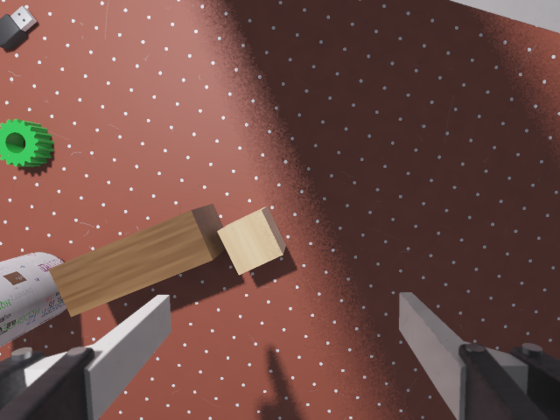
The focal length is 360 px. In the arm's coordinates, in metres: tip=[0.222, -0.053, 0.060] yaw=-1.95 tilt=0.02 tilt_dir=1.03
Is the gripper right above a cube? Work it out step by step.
Cube: pixel (252, 240)
Going straight down, the gripper lands at: (295, 249)
Gap right in the picture ≈ -0.028 m
Gap up in the picture ≈ 0.014 m
Picture right, in the arm's axes = (cos(yaw), sin(yaw)) = (cos(-1.95), sin(-1.95)) = (-0.370, -0.929)
Picture up, in the arm's axes = (-sin(yaw), cos(yaw)) = (0.929, -0.370)
Move = gap right * picture right + gap up * picture up = -0.028 * (-0.370, -0.929) + 0.014 * (0.929, -0.370) = (0.023, 0.021) m
New position = tip + move = (0.222, -0.053) + (0.023, 0.021) = (0.245, -0.032) m
Length of the move = sqrt(0.023^2 + 0.021^2) = 0.031 m
Lined up (within 0.02 m)? 0.031 >= 0.02, so no
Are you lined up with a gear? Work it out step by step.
Gear: pixel (15, 142)
Going straight down, the gripper lands at: (295, 249)
Gap right in the picture ≈ -0.210 m
Gap up in the picture ≈ 0.084 m
Picture right, in the arm's axes = (cos(yaw), sin(yaw)) = (cos(-1.95), sin(-1.95)) = (-0.370, -0.929)
Picture up, in the arm's axes = (-sin(yaw), cos(yaw)) = (0.929, -0.370)
Move = gap right * picture right + gap up * picture up = -0.210 * (-0.370, -0.929) + 0.084 * (0.929, -0.370) = (0.156, 0.164) m
New position = tip + move = (0.222, -0.053) + (0.156, 0.164) = (0.378, 0.111) m
Length of the move = sqrt(0.156^2 + 0.164^2) = 0.226 m
Lined up (within 0.02 m)? 0.226 >= 0.02, so no
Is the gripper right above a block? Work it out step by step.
Block: pixel (139, 260)
Going straight down, the gripper lands at: (295, 249)
Gap right in the picture ≈ -0.097 m
Gap up in the picture ≈ 0.004 m
Picture right, in the arm's axes = (cos(yaw), sin(yaw)) = (cos(-1.95), sin(-1.95)) = (-0.370, -0.929)
Picture up, in the arm's axes = (-sin(yaw), cos(yaw)) = (0.929, -0.370)
Move = gap right * picture right + gap up * picture up = -0.097 * (-0.370, -0.929) + 0.004 * (0.929, -0.370) = (0.040, 0.089) m
New position = tip + move = (0.222, -0.053) + (0.040, 0.089) = (0.262, 0.036) m
Length of the move = sqrt(0.040^2 + 0.089^2) = 0.098 m
Lined up (within 0.02 m)? 0.098 >= 0.02, so no
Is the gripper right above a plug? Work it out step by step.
Plug: pixel (12, 28)
Going straight down, the gripper lands at: (295, 249)
Gap right in the picture ≈ -0.203 m
Gap up in the picture ≈ 0.166 m
Picture right, in the arm's axes = (cos(yaw), sin(yaw)) = (cos(-1.95), sin(-1.95)) = (-0.370, -0.929)
Picture up, in the arm's axes = (-sin(yaw), cos(yaw)) = (0.929, -0.370)
Move = gap right * picture right + gap up * picture up = -0.203 * (-0.370, -0.929) + 0.166 * (0.929, -0.370) = (0.229, 0.127) m
New position = tip + move = (0.222, -0.053) + (0.229, 0.127) = (0.451, 0.074) m
Length of the move = sqrt(0.229^2 + 0.127^2) = 0.262 m
Lined up (within 0.02 m)? 0.262 >= 0.02, so no
